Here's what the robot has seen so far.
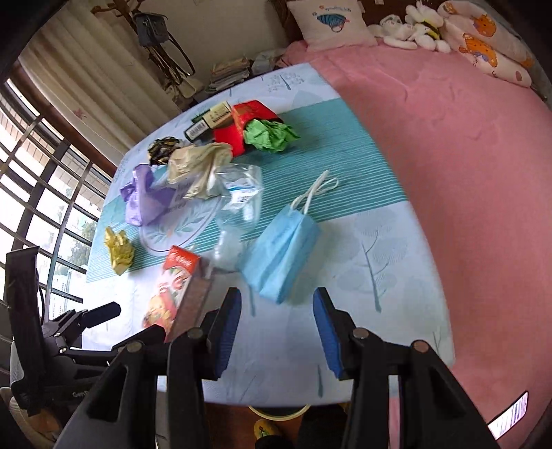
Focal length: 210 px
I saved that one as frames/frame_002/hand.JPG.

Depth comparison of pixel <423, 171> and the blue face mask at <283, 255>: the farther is pixel <423, 171>.
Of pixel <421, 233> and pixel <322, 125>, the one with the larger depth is pixel <322, 125>.
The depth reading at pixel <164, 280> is 204 mm.
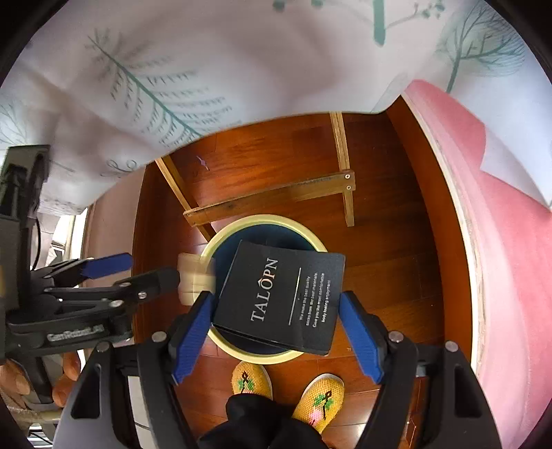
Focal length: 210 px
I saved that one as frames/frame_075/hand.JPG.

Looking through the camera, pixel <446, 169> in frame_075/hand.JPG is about 230 mm away.
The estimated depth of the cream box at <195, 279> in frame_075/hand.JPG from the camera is 137 mm.
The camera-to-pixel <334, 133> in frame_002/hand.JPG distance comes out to 266 mm.
